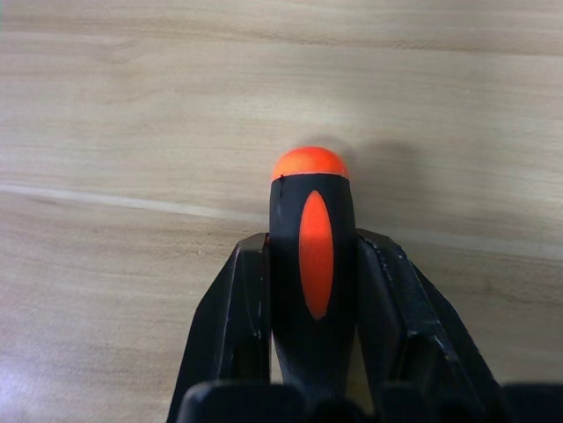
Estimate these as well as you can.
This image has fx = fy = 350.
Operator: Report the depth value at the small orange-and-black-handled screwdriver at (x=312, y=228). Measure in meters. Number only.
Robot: 0.087
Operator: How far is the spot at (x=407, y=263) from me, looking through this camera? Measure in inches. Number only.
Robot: 3.0
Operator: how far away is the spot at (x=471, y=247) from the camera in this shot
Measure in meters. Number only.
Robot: 0.110
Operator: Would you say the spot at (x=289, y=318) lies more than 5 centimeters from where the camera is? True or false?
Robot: True
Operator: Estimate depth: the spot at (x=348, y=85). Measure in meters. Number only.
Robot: 0.130
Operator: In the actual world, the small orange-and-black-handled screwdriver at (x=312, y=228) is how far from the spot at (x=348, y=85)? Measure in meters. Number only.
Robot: 0.070
